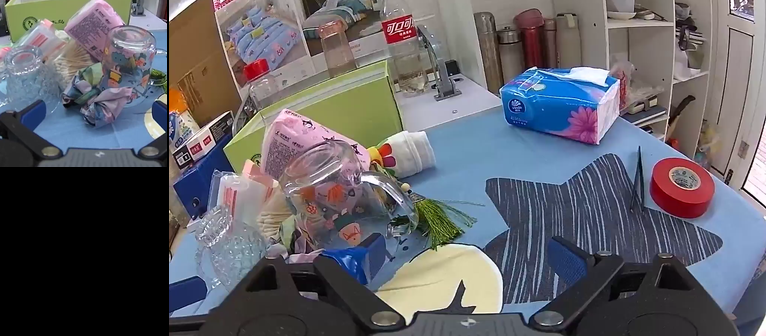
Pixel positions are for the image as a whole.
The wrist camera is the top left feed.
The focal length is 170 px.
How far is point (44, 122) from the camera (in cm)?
21.1
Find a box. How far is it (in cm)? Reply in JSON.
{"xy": [68, 5], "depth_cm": 33.4}
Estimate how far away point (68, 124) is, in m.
0.21
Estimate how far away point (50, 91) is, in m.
0.22
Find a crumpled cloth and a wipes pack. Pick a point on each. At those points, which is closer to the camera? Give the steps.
Crumpled cloth: at (96, 96), depth ≈ 21.9 cm
Wipes pack: at (93, 23), depth ≈ 24.2 cm
Depths: 21.9 < 24.2
Closer: crumpled cloth
